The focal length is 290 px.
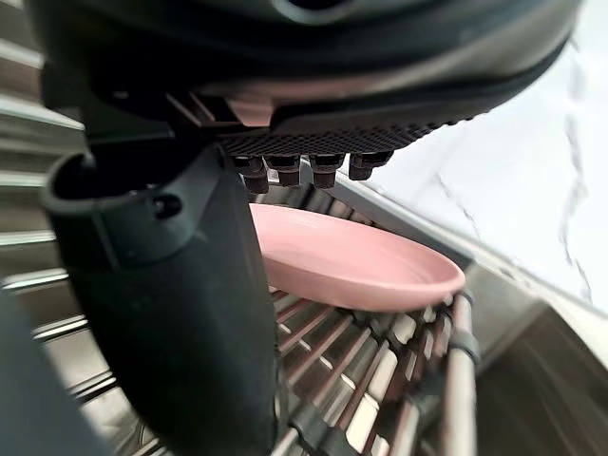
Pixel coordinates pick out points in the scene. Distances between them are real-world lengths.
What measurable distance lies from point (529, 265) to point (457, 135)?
0.20 metres

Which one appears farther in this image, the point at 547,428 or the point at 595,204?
the point at 595,204

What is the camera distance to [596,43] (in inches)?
13.27

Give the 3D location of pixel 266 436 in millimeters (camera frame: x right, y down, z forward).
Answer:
(-11, 50, 70)

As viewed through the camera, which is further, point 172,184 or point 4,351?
point 4,351

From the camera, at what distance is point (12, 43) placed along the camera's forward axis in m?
0.14

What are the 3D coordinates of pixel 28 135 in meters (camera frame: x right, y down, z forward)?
(-0.160, -0.055, 0.160)

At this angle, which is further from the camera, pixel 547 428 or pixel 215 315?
pixel 547 428

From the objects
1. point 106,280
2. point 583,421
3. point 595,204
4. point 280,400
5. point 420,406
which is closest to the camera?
point 106,280

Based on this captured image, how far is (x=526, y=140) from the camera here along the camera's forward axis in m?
0.38

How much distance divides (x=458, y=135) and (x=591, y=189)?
0.17m

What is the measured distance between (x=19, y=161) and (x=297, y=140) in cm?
18.6

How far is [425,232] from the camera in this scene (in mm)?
294

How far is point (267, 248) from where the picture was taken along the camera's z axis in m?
0.24

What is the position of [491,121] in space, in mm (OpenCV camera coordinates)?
(250, -153, 394)

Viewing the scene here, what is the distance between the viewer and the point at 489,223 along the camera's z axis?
1.323ft

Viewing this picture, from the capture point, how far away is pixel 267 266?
125 mm

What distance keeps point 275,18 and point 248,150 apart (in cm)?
3.8

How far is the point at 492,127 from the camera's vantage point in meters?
0.39

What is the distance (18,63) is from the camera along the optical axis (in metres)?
0.14

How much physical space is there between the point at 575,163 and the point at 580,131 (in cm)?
4.0

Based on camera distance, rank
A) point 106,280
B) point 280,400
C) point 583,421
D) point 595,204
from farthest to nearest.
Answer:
point 595,204 → point 583,421 → point 280,400 → point 106,280

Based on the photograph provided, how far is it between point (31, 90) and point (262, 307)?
191 mm
